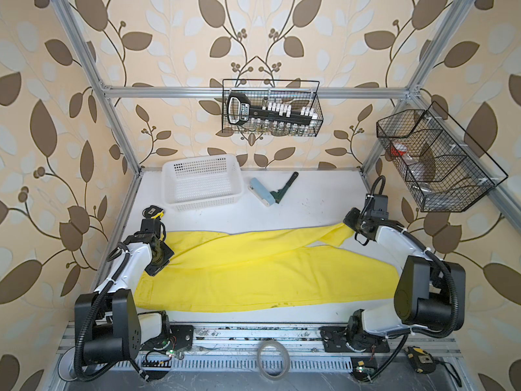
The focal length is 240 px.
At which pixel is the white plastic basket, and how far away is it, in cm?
(192, 182), 118.0 cm
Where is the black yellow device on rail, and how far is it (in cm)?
(422, 361), 69.1 cm
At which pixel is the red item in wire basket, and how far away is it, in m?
(401, 149), 0.823 m
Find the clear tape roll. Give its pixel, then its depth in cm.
(283, 372), 66.7 cm
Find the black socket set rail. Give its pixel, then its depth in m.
(240, 110), 0.865 m
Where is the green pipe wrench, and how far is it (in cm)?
(278, 195), 111.2 cm
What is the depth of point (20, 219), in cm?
61.9
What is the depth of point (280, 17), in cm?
76.1
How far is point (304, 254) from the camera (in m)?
0.931
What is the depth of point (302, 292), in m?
0.850
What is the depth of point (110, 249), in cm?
100.3
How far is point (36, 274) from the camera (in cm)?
66.5
